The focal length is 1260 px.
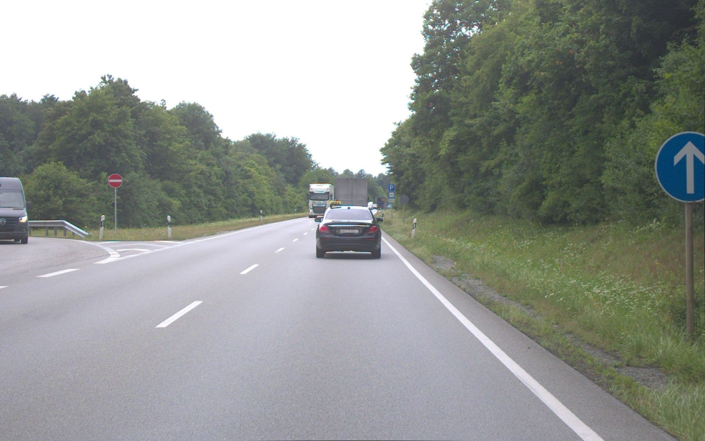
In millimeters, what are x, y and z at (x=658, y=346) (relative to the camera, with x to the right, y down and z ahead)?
(3129, 1308, 12771)

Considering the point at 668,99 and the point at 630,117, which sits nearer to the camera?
the point at 668,99

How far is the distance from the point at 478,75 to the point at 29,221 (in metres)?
22.6

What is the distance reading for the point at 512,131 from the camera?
53.3 metres

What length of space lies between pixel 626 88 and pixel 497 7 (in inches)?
1288

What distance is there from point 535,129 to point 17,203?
19.9 metres

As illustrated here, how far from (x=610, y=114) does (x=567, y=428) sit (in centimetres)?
2655

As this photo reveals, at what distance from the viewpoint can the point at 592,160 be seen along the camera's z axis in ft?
118

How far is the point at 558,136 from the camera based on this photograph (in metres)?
38.9

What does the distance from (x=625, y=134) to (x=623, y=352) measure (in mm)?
20806

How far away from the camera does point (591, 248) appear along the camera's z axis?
31.0m

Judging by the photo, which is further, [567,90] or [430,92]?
[430,92]

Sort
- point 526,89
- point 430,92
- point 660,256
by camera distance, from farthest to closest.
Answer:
point 430,92
point 526,89
point 660,256

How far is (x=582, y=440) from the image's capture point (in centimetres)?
783

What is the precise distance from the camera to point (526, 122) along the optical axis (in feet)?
167

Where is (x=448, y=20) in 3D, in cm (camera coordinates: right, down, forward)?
(526, -1035, 6698)

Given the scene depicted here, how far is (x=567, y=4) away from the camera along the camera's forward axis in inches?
1643

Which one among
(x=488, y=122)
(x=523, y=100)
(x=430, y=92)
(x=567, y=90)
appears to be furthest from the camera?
(x=430, y=92)

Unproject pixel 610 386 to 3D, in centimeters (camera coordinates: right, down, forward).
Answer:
(211, 137, 1019)

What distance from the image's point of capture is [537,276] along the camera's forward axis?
23679 mm

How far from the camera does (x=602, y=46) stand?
1296 inches

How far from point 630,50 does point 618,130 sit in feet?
6.90

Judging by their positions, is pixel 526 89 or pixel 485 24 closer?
pixel 526 89
